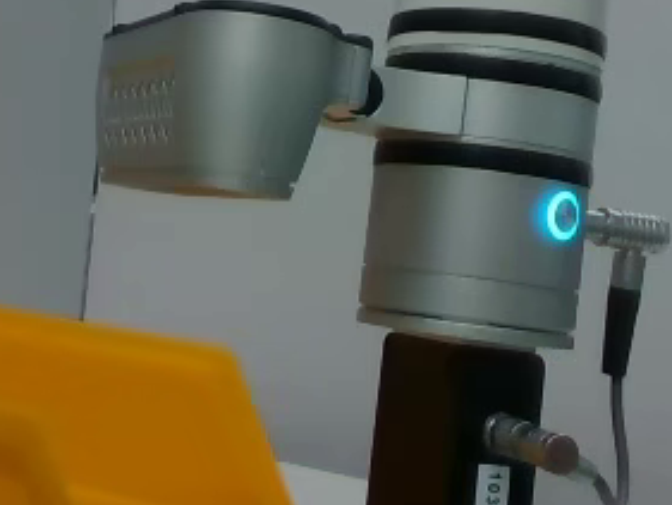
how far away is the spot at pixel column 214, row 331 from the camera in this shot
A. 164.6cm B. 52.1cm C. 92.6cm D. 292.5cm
C.
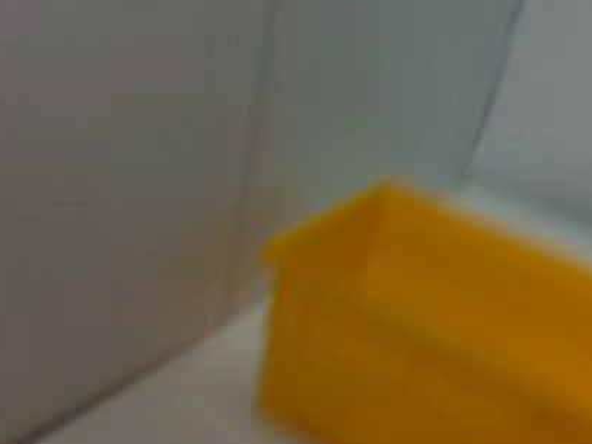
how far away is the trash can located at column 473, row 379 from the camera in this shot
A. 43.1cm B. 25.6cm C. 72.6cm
A.
